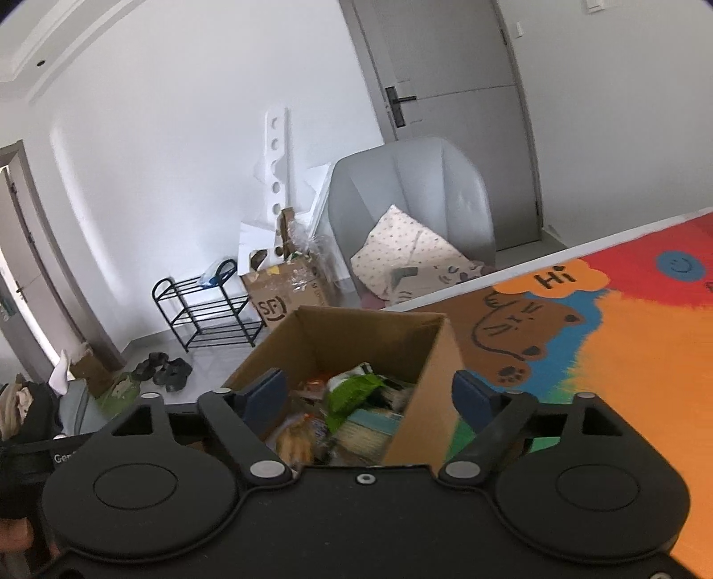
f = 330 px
the spot at pixel (x=420, y=310) or the spot at pixel (x=395, y=413) farther away = spot at pixel (x=420, y=310)
closer one (the spot at pixel (x=589, y=421), the spot at pixel (x=333, y=348)) = spot at pixel (x=589, y=421)
lens-to-spot at pixel (x=350, y=146) distance (metres) = 1.65
the spot at pixel (x=475, y=122) distance from viewpoint (metres) = 1.60
Distance (the spot at pixel (x=475, y=122), the spot at pixel (x=333, y=348)) (metres) = 1.74
the spot at pixel (x=260, y=216) observed depth (metres) = 1.80
